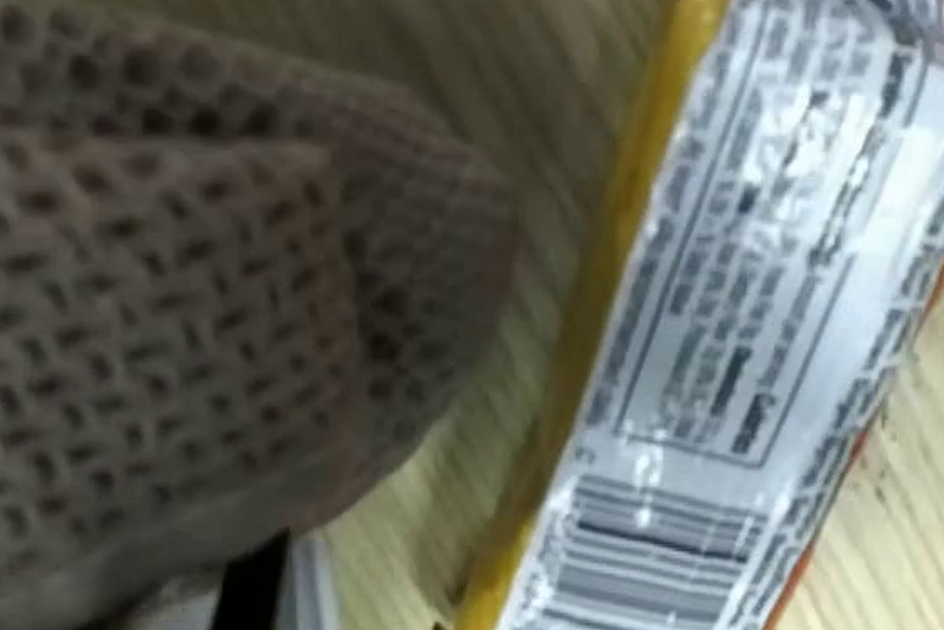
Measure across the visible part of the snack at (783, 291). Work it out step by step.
Physical size ~ 3.8 cm
Endpoints: (601, 229), (912, 335)
Size in the image = sqrt((912 - 601)**2 + (335 - 229)**2) = 329 px
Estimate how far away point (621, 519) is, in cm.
15.5
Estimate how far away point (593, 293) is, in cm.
14.6
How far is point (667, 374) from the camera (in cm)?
14.5
